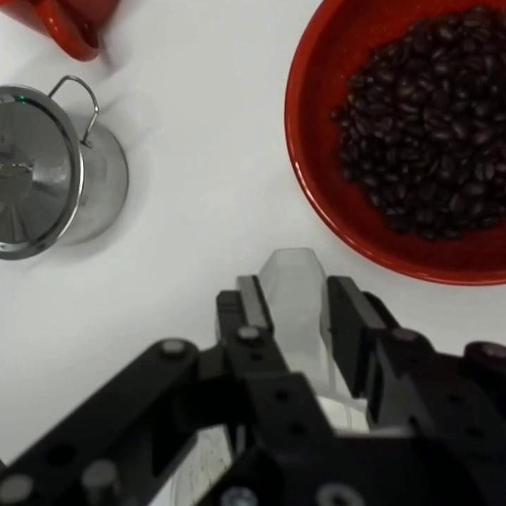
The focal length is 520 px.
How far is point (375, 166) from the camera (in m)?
0.276
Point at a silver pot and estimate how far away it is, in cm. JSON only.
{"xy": [33, 181], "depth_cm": 29.2}
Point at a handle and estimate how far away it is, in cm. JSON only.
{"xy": [67, 78], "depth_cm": 35.2}
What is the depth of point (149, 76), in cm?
33.8
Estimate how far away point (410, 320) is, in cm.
29.9
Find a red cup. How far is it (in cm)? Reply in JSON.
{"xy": [74, 22], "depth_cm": 29.9}
